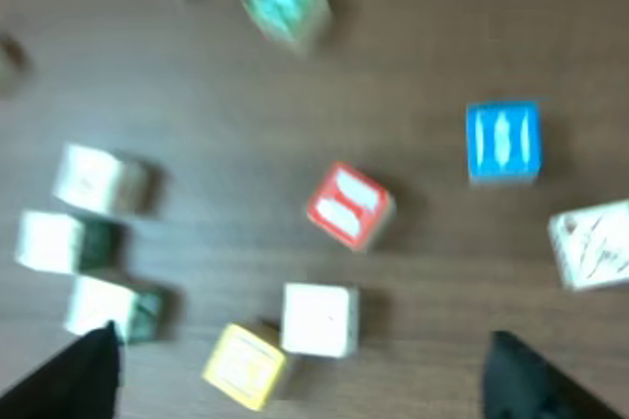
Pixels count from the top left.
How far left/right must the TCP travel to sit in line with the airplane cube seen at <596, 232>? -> 12.3 cm to the right
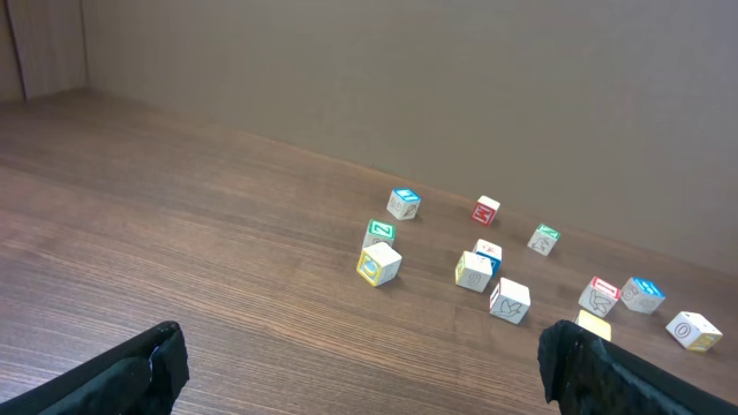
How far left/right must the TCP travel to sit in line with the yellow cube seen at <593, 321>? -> 22.2 cm to the right
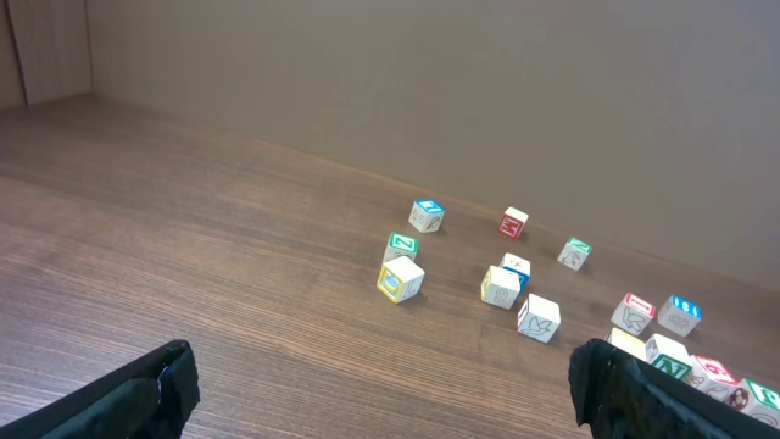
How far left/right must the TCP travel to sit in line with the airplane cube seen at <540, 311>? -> 14.2 cm to the right
